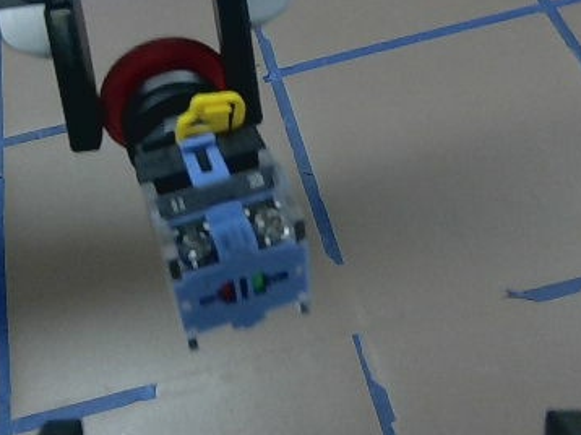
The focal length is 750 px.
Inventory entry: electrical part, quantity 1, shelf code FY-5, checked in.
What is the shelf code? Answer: The shelf code is FY-5.
From the camera's point of view, is the button at pixel [218, 244] more than 0.4 m away? Return JSON. Answer: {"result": false}
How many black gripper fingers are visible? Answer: There are two black gripper fingers.
I want the one farther from the camera, the point at [578, 171] or the point at [343, 414]. Return JSON. Answer: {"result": "point at [578, 171]"}
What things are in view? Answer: gripper fingers, an electrical switch assembly, blue tape, brown surface
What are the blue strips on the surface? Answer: They are strips of blue tape.
